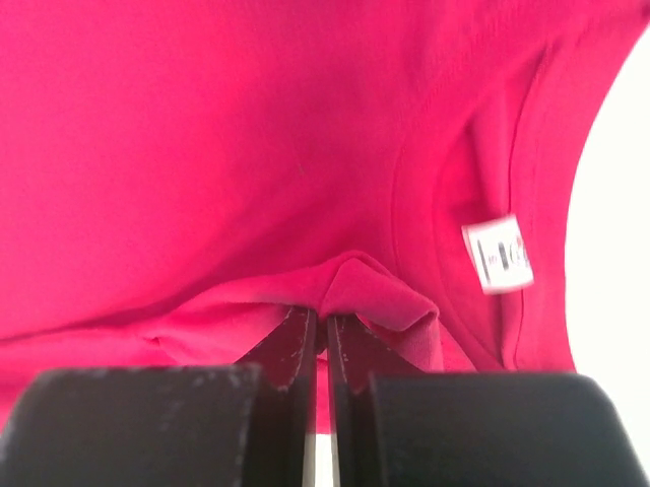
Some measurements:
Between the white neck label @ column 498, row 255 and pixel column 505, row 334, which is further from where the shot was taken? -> pixel column 505, row 334
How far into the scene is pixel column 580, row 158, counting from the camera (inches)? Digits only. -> 6
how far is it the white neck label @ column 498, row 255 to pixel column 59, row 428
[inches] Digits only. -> 6
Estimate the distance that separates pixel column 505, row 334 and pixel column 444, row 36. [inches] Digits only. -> 5
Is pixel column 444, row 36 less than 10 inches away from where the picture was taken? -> yep
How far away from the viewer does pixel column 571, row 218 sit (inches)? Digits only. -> 7
